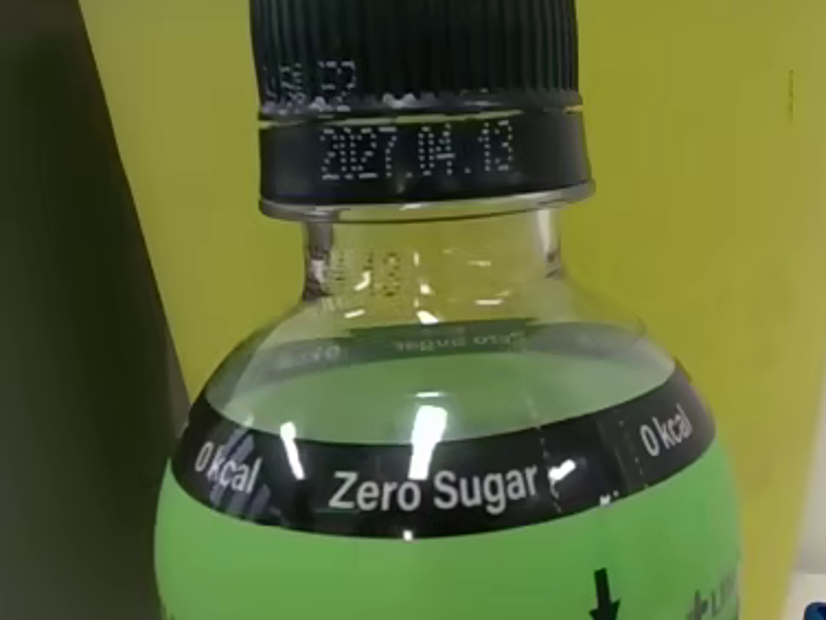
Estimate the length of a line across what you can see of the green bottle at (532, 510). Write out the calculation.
True span: about 5.5 cm
Edges: (161, 510), (735, 510)
Span in the image = 735 - 161 = 574 px
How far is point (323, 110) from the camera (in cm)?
7.2
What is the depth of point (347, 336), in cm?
7.9
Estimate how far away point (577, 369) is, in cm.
7.8
